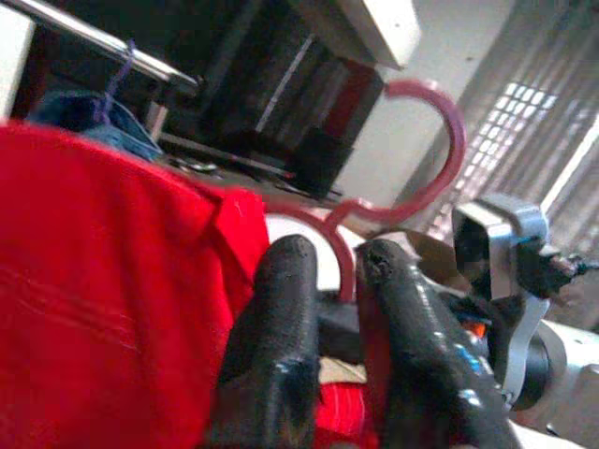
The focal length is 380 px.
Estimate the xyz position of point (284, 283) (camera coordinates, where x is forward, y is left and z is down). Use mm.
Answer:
(73, 4, 11)

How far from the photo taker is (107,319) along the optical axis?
147mm

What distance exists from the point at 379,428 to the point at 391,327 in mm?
19

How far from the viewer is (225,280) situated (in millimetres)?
143

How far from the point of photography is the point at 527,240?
167 millimetres

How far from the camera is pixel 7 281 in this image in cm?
14.5

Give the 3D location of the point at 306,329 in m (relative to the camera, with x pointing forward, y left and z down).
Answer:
(0.064, -0.001, 0.017)

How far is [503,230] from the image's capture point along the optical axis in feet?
0.559

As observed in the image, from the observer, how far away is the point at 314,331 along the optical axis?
65 mm

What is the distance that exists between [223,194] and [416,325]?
10.7 centimetres

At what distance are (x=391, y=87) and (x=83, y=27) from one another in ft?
1.396

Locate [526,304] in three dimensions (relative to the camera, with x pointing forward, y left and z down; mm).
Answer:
(171, -100, 35)

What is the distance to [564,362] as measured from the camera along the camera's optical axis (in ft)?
0.643

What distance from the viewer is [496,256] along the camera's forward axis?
0.171 metres

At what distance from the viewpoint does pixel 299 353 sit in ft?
0.197
